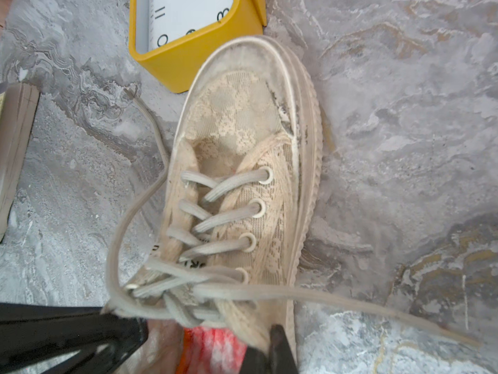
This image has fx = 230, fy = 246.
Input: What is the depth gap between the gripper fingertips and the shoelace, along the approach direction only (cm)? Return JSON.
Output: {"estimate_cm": 1.2}
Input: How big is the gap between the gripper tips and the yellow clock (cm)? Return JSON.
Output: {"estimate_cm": 20.8}
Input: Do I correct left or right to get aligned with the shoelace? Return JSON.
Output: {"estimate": "left"}
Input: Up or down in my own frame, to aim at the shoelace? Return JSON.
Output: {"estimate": "up"}
